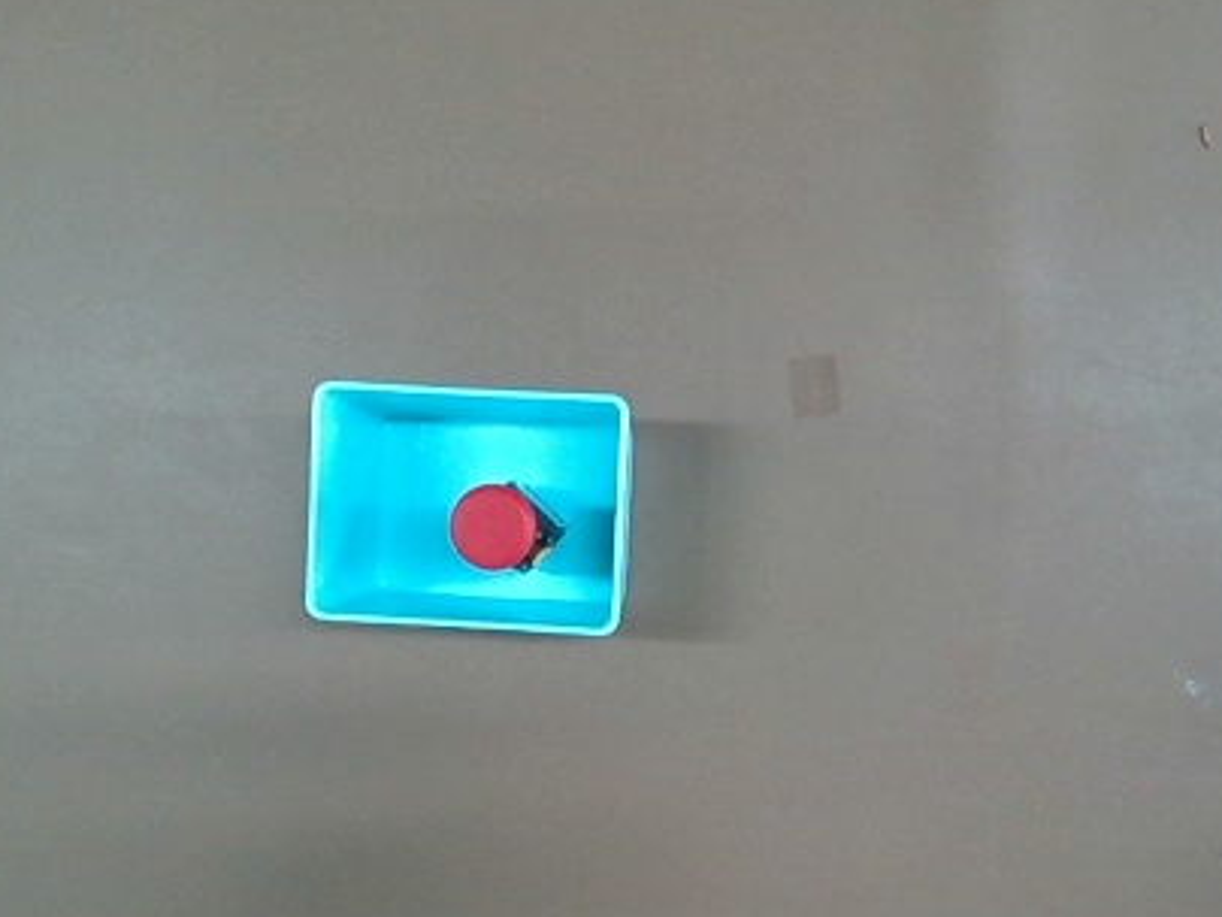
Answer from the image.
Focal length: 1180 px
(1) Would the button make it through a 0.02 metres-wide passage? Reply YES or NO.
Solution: NO
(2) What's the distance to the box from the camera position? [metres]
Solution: 0.58 metres
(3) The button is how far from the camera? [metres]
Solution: 0.51 metres
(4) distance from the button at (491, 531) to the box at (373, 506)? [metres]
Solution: 0.10 metres
